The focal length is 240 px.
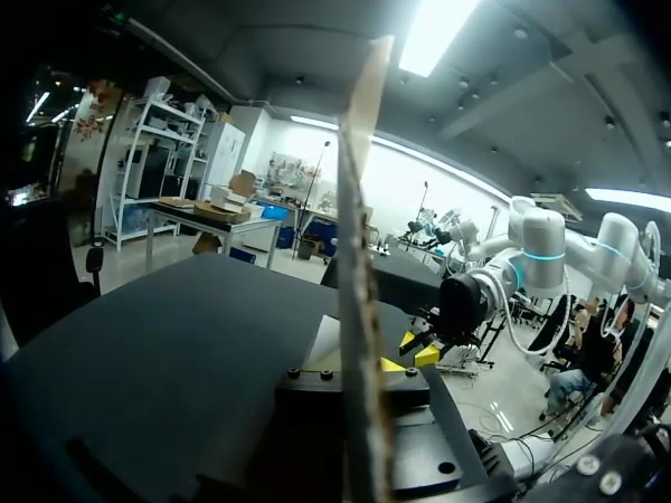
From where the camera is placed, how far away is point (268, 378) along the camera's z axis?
29.7cm

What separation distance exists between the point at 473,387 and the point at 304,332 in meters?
1.817

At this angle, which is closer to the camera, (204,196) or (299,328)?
(299,328)

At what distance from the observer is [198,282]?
1.650 feet

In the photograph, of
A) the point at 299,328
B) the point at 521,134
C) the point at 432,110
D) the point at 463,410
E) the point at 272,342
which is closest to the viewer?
the point at 272,342

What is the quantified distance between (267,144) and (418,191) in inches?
134.20

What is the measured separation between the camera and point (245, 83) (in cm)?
315.2

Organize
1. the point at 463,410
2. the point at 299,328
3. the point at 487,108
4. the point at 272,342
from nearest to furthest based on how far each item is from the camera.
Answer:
the point at 272,342
the point at 299,328
the point at 463,410
the point at 487,108

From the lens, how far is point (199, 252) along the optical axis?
5.829 feet

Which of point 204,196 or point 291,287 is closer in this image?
point 291,287

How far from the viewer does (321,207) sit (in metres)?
4.751

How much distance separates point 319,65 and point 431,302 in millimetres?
3911

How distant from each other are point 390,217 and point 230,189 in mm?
3795

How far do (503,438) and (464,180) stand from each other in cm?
512.6

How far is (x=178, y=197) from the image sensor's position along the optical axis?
2753mm

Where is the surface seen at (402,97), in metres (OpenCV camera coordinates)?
(1.108, -2.740, 3.387)

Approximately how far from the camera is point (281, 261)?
11.135 feet

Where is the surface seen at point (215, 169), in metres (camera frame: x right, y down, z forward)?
(-1.973, -1.360, 3.328)

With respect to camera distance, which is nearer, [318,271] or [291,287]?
[291,287]

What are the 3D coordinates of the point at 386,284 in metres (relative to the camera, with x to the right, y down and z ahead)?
(0.258, 0.167, 1.169)

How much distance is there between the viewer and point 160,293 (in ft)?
1.294

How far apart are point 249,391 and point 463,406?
1.648 m

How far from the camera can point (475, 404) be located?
1241 millimetres
